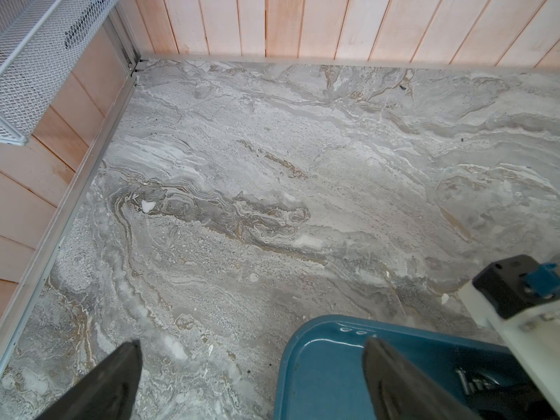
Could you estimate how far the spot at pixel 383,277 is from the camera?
approx. 292mm

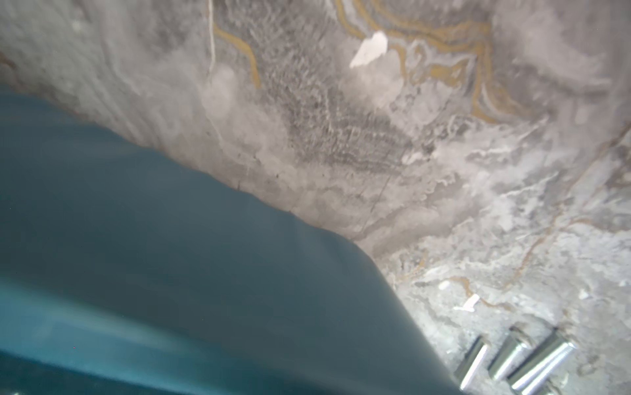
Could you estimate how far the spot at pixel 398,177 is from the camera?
approx. 87mm

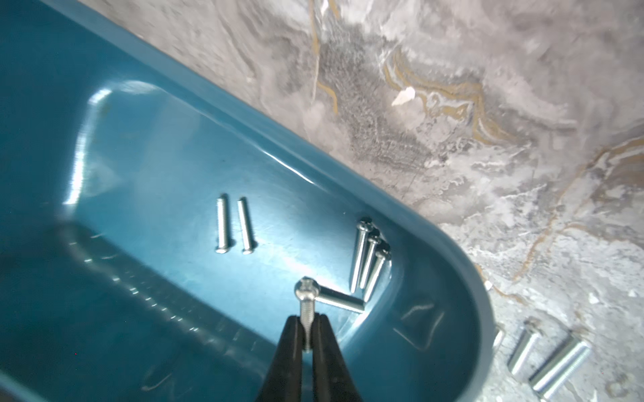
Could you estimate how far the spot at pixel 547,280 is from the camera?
approx. 134mm

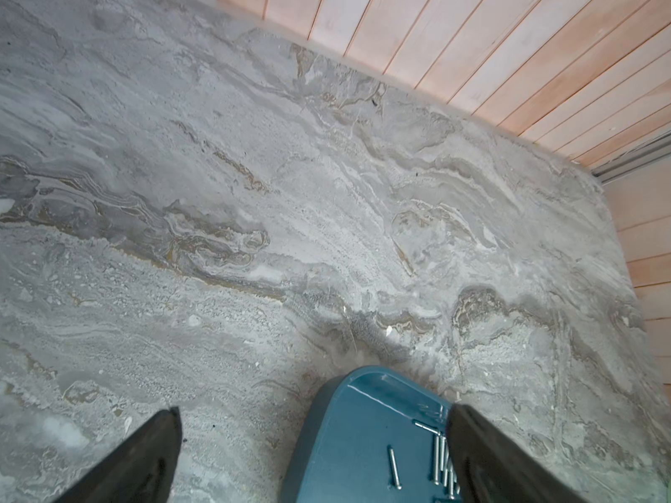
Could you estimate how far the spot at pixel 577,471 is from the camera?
approx. 415mm

